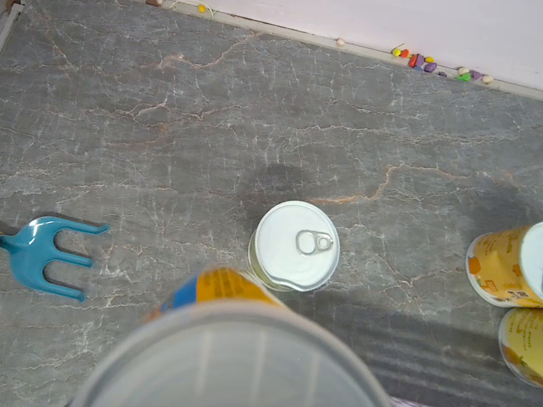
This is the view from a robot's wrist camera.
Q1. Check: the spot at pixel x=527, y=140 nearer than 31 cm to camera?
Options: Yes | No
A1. No

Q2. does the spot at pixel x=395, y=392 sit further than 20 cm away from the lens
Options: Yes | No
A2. Yes

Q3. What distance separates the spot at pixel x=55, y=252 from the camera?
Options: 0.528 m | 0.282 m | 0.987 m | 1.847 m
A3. 0.282 m

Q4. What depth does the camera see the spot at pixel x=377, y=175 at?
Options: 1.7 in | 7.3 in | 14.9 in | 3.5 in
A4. 14.9 in

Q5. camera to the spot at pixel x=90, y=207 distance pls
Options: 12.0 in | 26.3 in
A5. 12.0 in

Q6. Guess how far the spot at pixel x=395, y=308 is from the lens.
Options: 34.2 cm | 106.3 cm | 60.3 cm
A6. 34.2 cm

